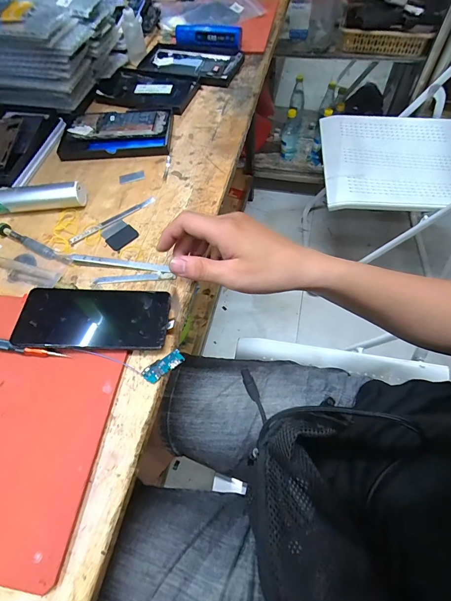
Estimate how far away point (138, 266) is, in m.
0.403
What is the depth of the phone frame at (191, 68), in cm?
63.7
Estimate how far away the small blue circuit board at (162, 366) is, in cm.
34.5
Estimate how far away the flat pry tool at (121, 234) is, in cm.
43.7
